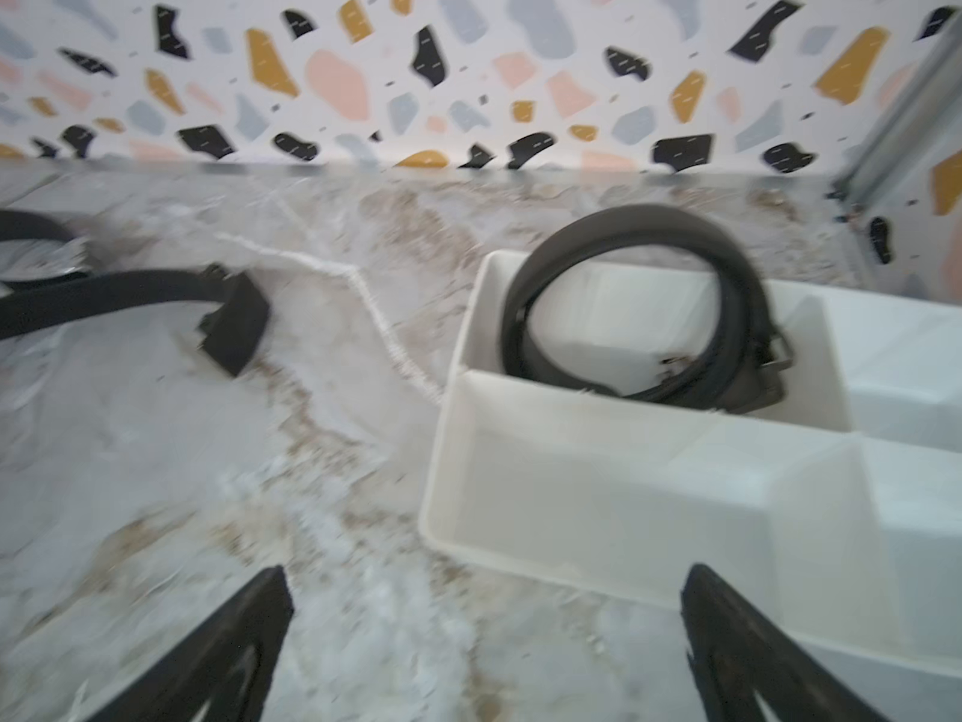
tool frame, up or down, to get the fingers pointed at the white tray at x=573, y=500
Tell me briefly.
Move the gripper down.

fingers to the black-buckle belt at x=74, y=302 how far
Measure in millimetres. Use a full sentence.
The straight-line distance between the gripper tips and the black-buckle belt at x=74, y=302 is 408 millimetres.

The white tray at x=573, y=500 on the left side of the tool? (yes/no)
No.

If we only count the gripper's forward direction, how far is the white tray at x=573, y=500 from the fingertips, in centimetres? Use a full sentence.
The along-axis distance from the fingertips to the white tray at x=573, y=500 works out to 12.3 centimetres.

